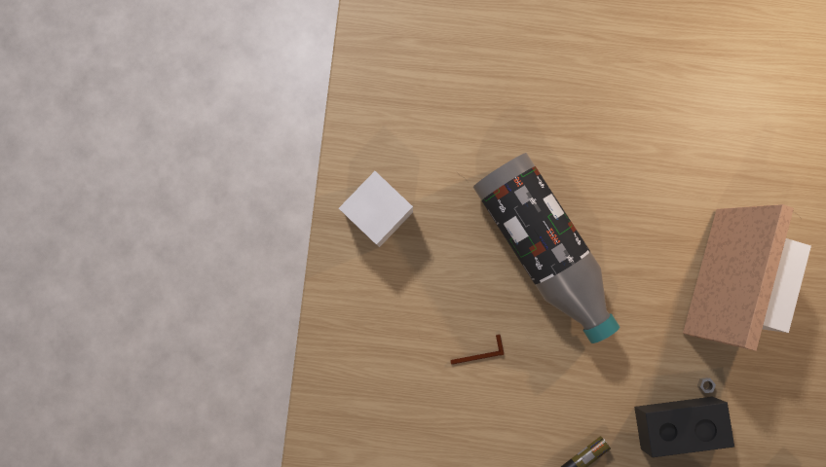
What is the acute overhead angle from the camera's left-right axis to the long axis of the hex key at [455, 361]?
11 degrees
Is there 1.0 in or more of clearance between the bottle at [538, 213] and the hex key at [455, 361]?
Yes
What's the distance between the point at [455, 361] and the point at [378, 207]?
6.5 in
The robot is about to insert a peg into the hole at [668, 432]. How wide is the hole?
0.6 in
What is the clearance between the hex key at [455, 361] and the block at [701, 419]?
5.2 in
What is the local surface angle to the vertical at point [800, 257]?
90 degrees
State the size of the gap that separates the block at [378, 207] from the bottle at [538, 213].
2.3 in
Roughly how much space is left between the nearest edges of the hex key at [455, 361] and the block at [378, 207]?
5.0 in
